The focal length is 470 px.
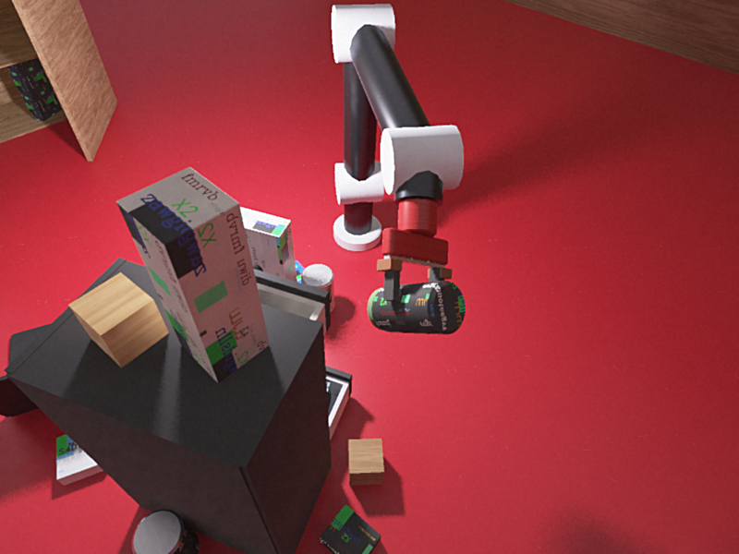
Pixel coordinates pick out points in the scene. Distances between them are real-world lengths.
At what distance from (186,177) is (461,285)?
89.8cm

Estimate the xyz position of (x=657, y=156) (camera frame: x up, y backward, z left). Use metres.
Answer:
(0.417, -1.641, -0.995)

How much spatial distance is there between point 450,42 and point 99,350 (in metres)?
2.182

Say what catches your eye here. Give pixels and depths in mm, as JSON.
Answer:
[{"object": "jar", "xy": [419, 309], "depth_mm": 653}, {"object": "block", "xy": [366, 462], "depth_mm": 837}, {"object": "box", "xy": [199, 268], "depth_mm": 389}]

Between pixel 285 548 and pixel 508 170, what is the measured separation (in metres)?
1.272

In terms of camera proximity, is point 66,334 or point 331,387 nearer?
point 66,334

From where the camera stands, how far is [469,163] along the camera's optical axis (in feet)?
5.148

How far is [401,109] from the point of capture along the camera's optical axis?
0.755 m

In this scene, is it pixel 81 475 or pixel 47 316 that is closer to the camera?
pixel 81 475

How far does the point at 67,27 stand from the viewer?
140.3cm

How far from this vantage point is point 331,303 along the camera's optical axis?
1104 mm

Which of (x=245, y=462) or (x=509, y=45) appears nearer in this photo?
(x=245, y=462)

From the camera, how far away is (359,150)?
1.070 metres

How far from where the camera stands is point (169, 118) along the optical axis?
168.8 cm

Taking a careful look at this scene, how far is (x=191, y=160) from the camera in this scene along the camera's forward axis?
1.524 m

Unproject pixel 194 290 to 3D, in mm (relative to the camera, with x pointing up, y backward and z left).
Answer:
(-11, -398, 147)

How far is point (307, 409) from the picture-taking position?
23.61 inches

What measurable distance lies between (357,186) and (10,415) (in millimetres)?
849
